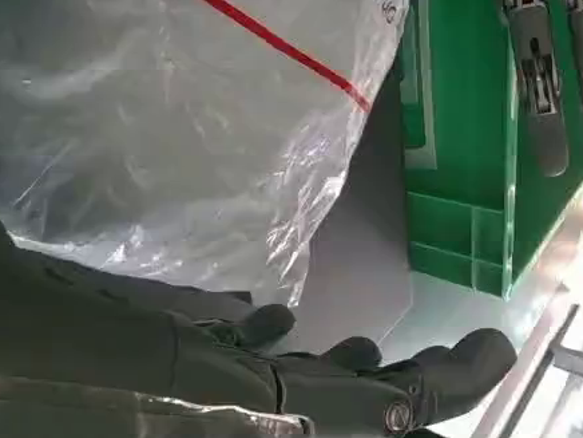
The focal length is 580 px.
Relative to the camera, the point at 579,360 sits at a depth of 305 cm.
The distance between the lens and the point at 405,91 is 41 cm.
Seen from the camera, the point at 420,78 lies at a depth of 40 cm.
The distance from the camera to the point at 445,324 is 63 cm.
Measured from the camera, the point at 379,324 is 47 cm away.
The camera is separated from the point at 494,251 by 42 cm.
